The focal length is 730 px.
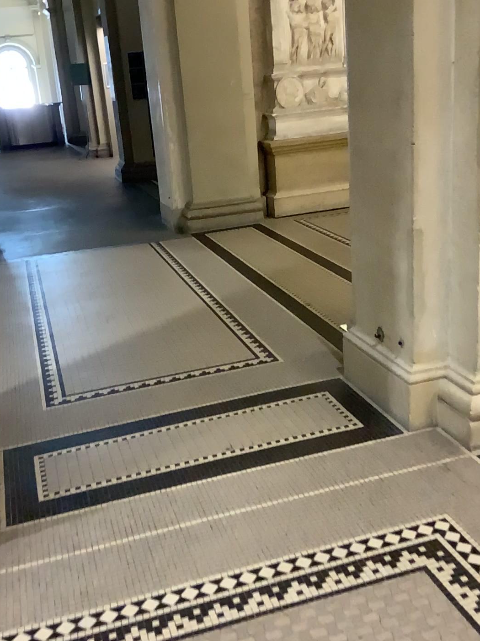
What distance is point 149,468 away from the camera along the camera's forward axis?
2949mm

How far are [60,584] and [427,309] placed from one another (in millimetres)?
1721

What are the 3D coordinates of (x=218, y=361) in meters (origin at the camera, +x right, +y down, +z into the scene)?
(-0.12, 0.22, 3.95)

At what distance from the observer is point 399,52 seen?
8.68 ft

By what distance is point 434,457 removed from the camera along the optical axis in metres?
2.84

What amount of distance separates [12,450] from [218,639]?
1497 millimetres

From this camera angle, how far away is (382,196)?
2942 millimetres

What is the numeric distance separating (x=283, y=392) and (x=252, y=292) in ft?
4.94

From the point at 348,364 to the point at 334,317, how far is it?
103cm

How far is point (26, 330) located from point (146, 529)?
93.0 inches

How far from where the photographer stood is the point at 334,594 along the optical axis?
7.16ft

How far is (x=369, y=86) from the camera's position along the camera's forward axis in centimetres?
291

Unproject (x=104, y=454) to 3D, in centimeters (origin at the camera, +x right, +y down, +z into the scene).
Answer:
(-57, 56, 308)

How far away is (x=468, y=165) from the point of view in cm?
275

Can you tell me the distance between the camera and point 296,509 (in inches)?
102

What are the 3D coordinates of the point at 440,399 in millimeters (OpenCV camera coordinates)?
(813, 317, 2984)

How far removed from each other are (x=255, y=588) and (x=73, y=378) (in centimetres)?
193

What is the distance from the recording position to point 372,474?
2772 millimetres
